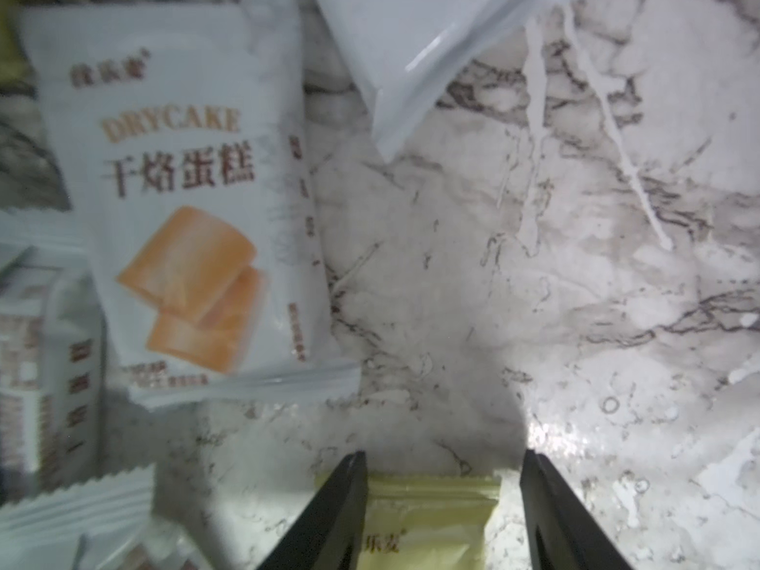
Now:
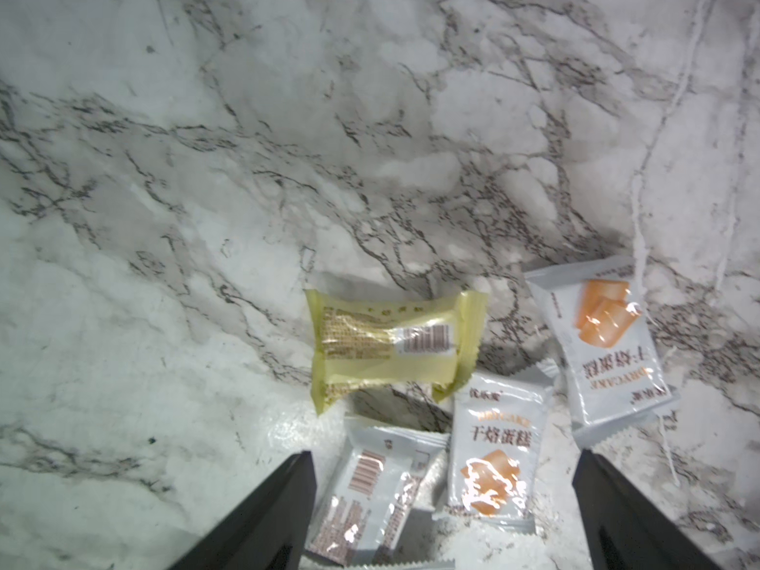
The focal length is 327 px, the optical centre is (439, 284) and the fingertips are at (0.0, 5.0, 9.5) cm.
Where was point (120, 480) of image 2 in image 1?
out of view
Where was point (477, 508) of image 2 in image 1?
[196, 361]
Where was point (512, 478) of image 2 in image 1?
[244, 269]
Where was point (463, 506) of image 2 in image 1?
[161, 363]
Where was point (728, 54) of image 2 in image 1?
out of view
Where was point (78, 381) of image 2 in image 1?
out of view
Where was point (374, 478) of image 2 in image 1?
out of view
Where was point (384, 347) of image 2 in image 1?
out of view
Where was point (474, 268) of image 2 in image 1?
out of view
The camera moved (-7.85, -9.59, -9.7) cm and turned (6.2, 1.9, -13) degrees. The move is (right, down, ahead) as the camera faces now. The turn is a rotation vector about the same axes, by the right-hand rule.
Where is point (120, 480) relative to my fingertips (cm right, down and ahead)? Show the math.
In image 1: out of view, so can't triangulate
Depth by eye: about 16.2 cm
Right of the camera: about -16.0 cm
Down from the camera: about 9.1 cm
Offset = (right, down, depth) - fingertips = (-16.0, 9.1, 16.2) - (0.0, 5.0, 9.5) = (-16.0, 4.1, 6.7) cm
Between the fingers? no
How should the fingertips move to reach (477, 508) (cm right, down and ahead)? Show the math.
In image 1: (196, 361)
Lens distortion: small
Corrected for the turn = (196, 361) rotated by (-6.2, -1.9, 13) degrees = (157, 340)
Disparity in x = 157 - 477 = -320 px
Pixels from centre = 157 - 439 = -282 px
Depth = (focal length * move right - pixels from centre * move ahead) / disparity = (327 * (-7.85) - (-282) * (-9.7)) / (-320) = (-2566.95 - 2735.4) / (-320) = -5302.35 / (-320) = 16.6 cm
Right of the camera: about 1.9 cm
Down from the camera: about 10.7 cm
Offset = (right, down, depth) - fingertips = (1.9, 10.7, 16.6) - (0.0, 5.0, 9.5) = (1.9, 5.7, 7.1) cm
Between the fingers? no
